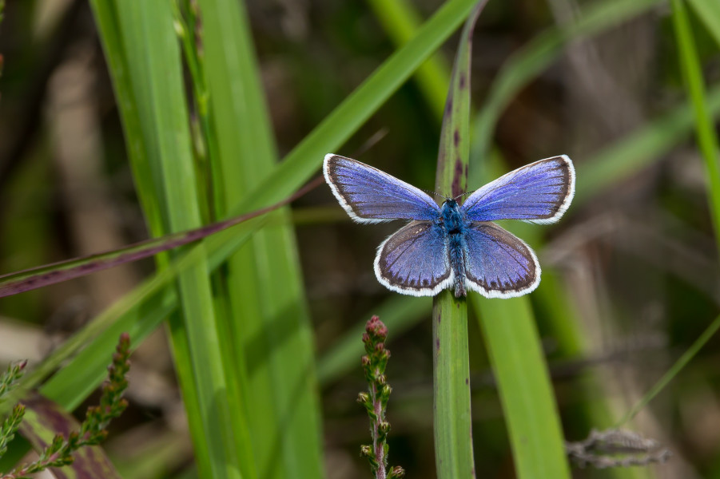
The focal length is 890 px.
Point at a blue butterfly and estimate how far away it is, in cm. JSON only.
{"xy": [455, 227], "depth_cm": 11.6}
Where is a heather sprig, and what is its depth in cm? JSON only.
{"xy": [87, 426], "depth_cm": 8.7}
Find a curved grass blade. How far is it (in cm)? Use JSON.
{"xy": [101, 259], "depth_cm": 9.9}
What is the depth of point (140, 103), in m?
0.107
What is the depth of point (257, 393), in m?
0.120
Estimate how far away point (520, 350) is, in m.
0.114
